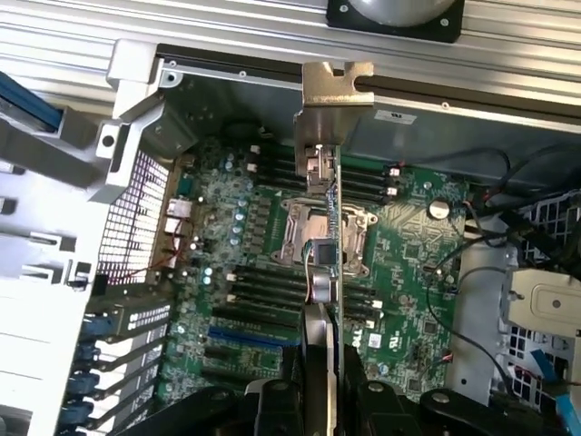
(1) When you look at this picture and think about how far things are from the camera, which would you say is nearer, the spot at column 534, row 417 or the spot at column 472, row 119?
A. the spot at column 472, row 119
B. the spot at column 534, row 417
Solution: A. the spot at column 472, row 119
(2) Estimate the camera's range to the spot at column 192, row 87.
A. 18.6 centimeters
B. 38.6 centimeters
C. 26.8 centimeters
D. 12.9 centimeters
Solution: C. 26.8 centimeters
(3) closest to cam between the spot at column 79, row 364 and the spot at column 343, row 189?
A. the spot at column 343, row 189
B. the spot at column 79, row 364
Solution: B. the spot at column 79, row 364
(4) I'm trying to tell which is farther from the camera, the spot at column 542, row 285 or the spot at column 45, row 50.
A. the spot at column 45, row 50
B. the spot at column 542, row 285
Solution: A. the spot at column 45, row 50
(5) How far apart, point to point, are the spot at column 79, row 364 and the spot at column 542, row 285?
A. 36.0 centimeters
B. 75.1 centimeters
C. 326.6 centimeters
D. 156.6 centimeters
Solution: A. 36.0 centimeters
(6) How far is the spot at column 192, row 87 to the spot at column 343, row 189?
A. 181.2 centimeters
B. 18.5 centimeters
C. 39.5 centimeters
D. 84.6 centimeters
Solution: B. 18.5 centimeters
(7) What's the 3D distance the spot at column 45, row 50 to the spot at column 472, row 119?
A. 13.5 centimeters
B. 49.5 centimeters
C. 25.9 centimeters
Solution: B. 49.5 centimeters
